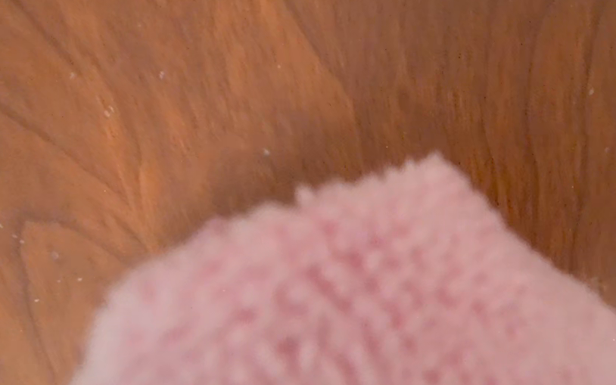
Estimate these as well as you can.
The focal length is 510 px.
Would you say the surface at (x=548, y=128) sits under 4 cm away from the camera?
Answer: No.
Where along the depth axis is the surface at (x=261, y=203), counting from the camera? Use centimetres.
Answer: ~12.9 cm.
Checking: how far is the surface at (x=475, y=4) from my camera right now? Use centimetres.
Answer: ~10.0 cm.
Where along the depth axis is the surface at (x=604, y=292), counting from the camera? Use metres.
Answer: ~0.098 m.
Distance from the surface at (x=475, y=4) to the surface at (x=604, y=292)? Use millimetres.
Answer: ~62 mm.
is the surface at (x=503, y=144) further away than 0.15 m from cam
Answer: No.
